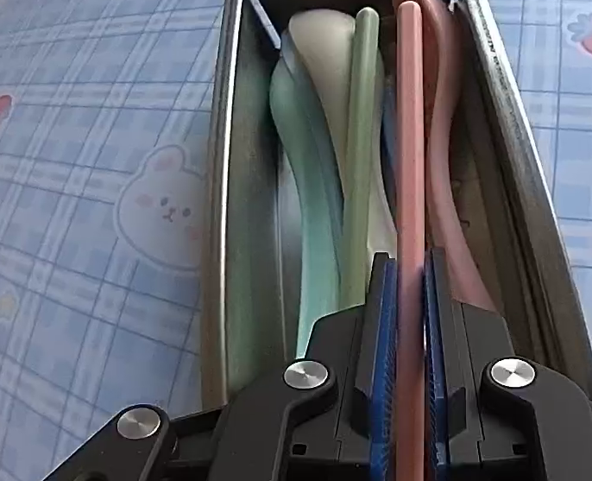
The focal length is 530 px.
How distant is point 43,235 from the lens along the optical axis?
9.63 inches

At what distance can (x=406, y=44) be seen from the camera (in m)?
0.147

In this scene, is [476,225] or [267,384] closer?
[267,384]

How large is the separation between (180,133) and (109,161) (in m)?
0.042

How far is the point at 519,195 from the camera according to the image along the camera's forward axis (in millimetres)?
123

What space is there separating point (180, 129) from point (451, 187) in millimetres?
132

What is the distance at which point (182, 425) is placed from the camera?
0.084 metres

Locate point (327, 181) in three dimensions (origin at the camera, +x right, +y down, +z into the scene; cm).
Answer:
(1.1, -2.0, 17.9)

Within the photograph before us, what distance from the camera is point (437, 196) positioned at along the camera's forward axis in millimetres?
150

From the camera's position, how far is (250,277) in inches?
6.35

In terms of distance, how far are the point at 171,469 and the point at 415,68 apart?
0.121m

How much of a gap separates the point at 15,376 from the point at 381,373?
8.02 inches

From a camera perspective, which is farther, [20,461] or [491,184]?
[20,461]

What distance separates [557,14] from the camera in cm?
18.2

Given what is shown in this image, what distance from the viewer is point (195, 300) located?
19.6 centimetres

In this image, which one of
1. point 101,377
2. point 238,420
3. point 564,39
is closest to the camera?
point 238,420

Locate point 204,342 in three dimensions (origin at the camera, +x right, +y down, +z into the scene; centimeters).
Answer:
(-2.5, 2.8, 14.2)

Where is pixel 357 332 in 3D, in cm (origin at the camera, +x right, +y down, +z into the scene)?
(1.1, 1.7, 9.6)

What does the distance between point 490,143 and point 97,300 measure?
16.6 cm

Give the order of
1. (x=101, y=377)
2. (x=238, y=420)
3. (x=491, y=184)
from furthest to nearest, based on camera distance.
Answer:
1. (x=101, y=377)
2. (x=491, y=184)
3. (x=238, y=420)

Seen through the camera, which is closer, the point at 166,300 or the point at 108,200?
the point at 166,300

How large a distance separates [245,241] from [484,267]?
0.071 meters

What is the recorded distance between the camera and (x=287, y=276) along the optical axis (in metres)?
0.180
